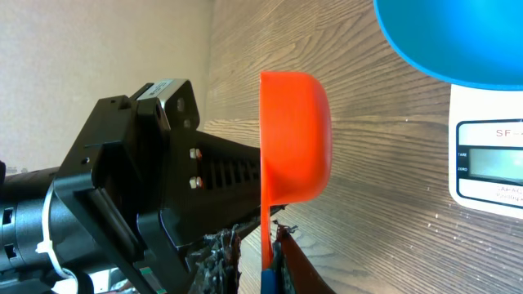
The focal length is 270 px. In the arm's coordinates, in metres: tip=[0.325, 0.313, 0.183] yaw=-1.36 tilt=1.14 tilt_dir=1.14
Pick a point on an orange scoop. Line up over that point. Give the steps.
Orange scoop: at (295, 113)
Going straight down, the gripper lands at: (492, 215)
Gap right in the picture ≈ 0.015 m, after correcting for the viewing angle (in raw pixels, the point is left of the landing spot)
Gap up in the picture ≈ 0.045 m
Picture right, in the arm's axes = (cos(yaw), sin(yaw)) = (cos(-1.36), sin(-1.36)) = (0.209, -0.978)
Picture up, in the arm's axes = (-sin(yaw), cos(yaw)) = (0.978, 0.209)
Move = gap right × picture right + gap up × picture up = 0.015 × (0.209, -0.978) + 0.045 × (0.978, 0.209) = (0.047, -0.005) m
New position = tip + move = (0.325, 0.313) + (0.047, -0.005) = (0.372, 0.308) m
Distance to move = √(0.047² + (-0.005)²) = 0.047 m
Lined up before the move (within 0.02 m)? 0.047 ≥ 0.02, so no
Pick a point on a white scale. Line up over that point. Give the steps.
White scale: at (485, 117)
Going straight down, the gripper lands at: (492, 215)
Gap right in the picture ≈ 0.011 m, after correcting for the viewing angle (in raw pixels, the point is left of the landing spot)
Gap up in the picture ≈ 0.066 m
Picture right, in the arm's axes = (cos(yaw), sin(yaw)) = (cos(-1.36), sin(-1.36)) = (0.209, -0.978)
Picture up, in the arm's axes = (-sin(yaw), cos(yaw)) = (0.978, 0.209)
Move = gap right × picture right + gap up × picture up = 0.011 × (0.209, -0.978) + 0.066 × (0.978, 0.209) = (0.067, 0.003) m
New position = tip + move = (0.325, 0.313) + (0.067, 0.003) = (0.392, 0.316) m
Distance to move = √(0.067² + 0.003²) = 0.067 m
Lined up before the move (within 0.02 m)? 0.067 ≥ 0.02, so no
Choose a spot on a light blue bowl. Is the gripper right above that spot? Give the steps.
Light blue bowl: at (456, 37)
Going straight down, the gripper lands at: (492, 215)
Gap right in the picture ≈ 0.013 m, after correcting for the viewing angle (in raw pixels, the point is left of the landing spot)
Gap up in the picture ≈ 0.113 m
Picture right, in the arm's axes = (cos(yaw), sin(yaw)) = (cos(-1.36), sin(-1.36)) = (0.209, -0.978)
Picture up, in the arm's axes = (-sin(yaw), cos(yaw)) = (0.978, 0.209)
Move = gap right × picture right + gap up × picture up = 0.013 × (0.209, -0.978) + 0.113 × (0.978, 0.209) = (0.113, 0.011) m
New position = tip + move = (0.325, 0.313) + (0.113, 0.011) = (0.438, 0.324) m
Distance to move = √(0.113² + 0.011²) = 0.114 m
Lined up (within 0.02 m)? 0.114 ≥ 0.02, so no
